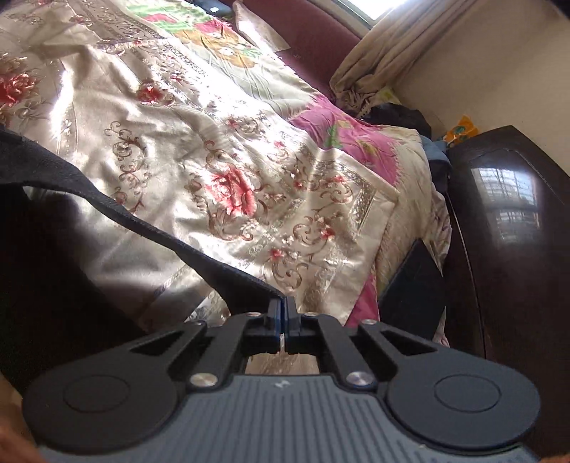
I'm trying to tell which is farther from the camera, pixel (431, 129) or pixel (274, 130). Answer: pixel (431, 129)
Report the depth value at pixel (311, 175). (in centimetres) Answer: approximately 50.3 centimeters
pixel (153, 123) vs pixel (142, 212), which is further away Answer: pixel (153, 123)
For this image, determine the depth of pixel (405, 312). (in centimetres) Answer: approximately 39.9 centimeters
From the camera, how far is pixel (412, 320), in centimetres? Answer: approximately 40.1 centimeters
